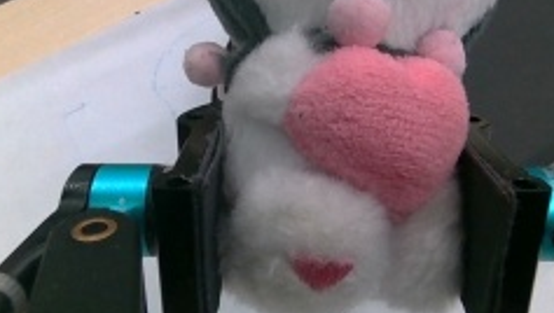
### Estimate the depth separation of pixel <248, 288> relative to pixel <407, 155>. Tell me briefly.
My estimate is 23 millimeters.

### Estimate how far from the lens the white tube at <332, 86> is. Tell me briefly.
I don't see any white tube in this image.

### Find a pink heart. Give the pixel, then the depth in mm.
<375, 124>, 59 millimeters

